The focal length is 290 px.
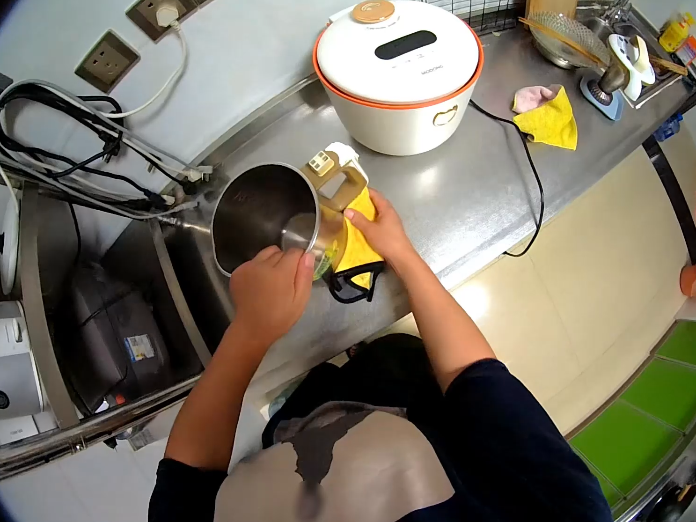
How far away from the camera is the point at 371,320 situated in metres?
0.533

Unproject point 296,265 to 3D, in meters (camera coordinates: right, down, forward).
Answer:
(-0.056, 0.005, 0.314)

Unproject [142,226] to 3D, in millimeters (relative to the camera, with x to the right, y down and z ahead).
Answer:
(-465, -77, 526)

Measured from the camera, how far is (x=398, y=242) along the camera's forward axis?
420 millimetres

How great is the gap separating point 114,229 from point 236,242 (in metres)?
0.445

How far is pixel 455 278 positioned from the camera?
514 millimetres

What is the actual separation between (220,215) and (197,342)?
27.4cm

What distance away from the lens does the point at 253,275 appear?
29.3cm

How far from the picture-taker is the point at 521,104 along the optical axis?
0.487 m

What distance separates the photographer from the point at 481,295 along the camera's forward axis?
3.912 ft

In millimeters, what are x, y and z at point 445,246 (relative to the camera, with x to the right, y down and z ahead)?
(183, -27, 522)

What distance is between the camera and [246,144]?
0.611 metres

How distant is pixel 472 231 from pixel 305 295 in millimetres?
358

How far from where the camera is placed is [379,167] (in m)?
0.566

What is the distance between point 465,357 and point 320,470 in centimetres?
21.9

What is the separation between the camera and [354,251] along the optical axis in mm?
467
